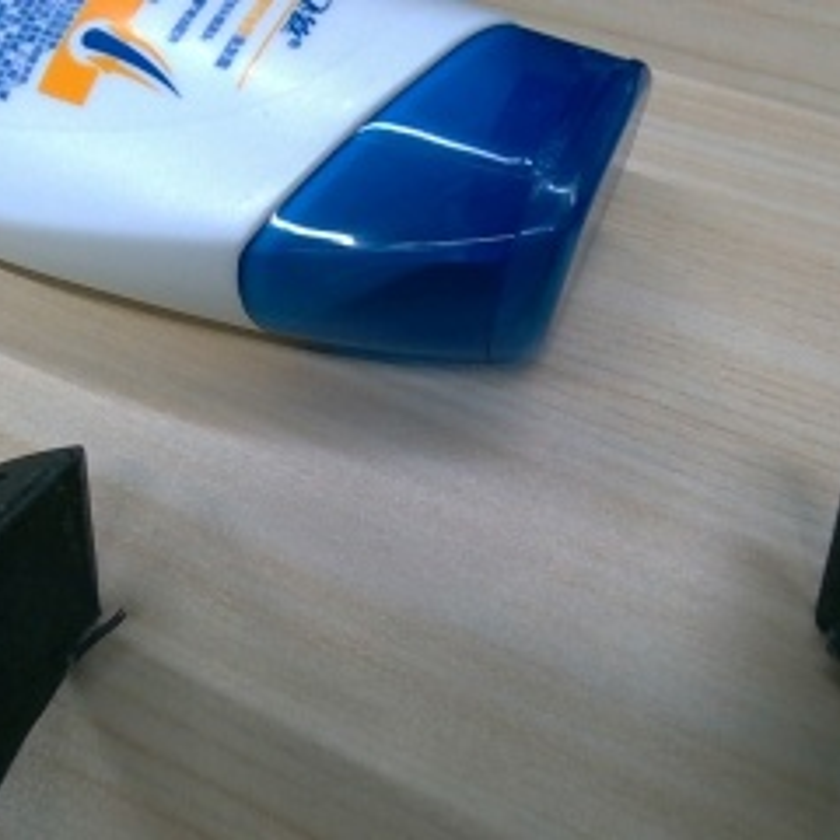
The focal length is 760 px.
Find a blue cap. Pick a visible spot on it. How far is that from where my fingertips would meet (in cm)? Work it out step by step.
Where the fingertips would meet: at (440, 464), depth ≈ 11.2 cm
Blue cap: at (411, 257), depth ≈ 9.1 cm
Forward = object depth - fingertip depth = 9.1 - 11.2 = -2.1 cm
Right of the fingertips ≈ -0.5 cm
Down from the fingertips ≈ -2.6 cm
Distance = sqrt(forward^2 + right^2 + down^2) = sqrt((-2.1)^2 + (-0.5)^2 + (-2.6)^2) = 3.4 cm
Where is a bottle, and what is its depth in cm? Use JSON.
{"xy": [306, 169], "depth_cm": 9.2}
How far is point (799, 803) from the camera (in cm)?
8.6
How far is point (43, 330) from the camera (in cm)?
11.7
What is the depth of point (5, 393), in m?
0.11
